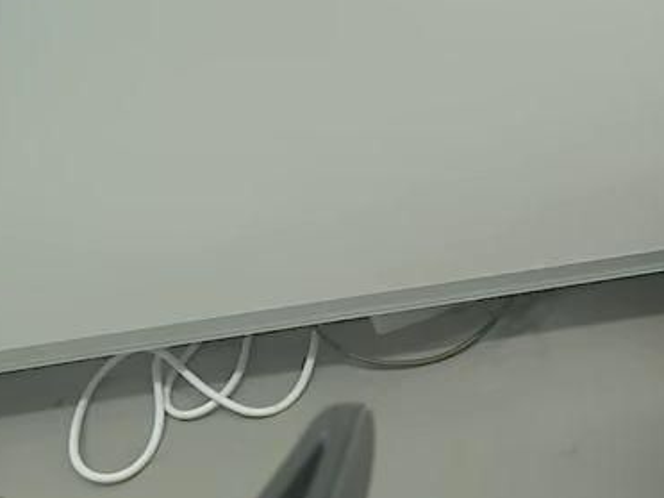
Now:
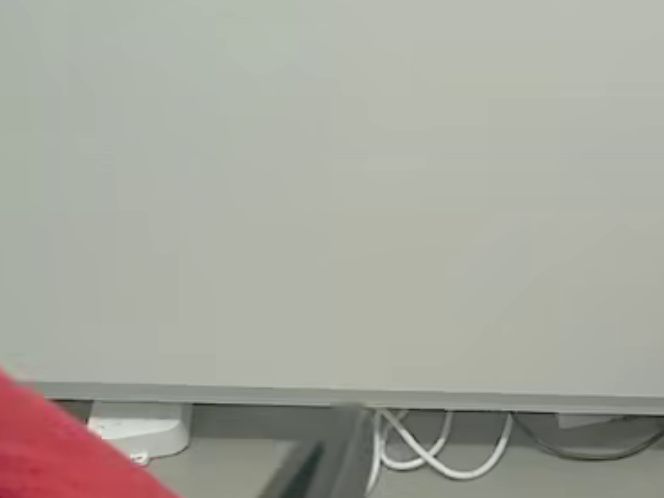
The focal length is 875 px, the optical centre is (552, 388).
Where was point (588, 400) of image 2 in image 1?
[406, 295]
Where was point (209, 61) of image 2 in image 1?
out of view
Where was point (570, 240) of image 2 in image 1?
[314, 99]
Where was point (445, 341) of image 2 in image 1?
[199, 255]
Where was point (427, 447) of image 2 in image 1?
[219, 386]
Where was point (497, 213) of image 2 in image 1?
[212, 79]
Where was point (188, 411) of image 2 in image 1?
out of view
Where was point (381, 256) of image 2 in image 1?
[83, 160]
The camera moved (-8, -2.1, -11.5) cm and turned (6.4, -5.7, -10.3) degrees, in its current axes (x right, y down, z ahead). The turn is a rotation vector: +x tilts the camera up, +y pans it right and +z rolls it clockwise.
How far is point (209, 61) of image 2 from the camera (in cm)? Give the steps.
Same point in image 1: out of view, so can't triangulate
Estimated depth: about 63.1 cm
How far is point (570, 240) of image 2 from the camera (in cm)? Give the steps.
Same point in image 1: (314, 99)
Lens distortion: small
Without the rotation = (314, 99) rotated by (-6.4, 5.7, 10.3) degrees = (455, 180)
Parallax in x = 455 - 570 = -115 px
Pixels from centre = 455 - 552 = -97 px
Depth = (focal length * move right - pixels from centre * move ahead) / parallax = (875 * (-8) - (-97) * (-11.5)) / (-115) = (-7000 - 1115.5) / (-115) = -8115.5 / (-115) = 70.6 cm
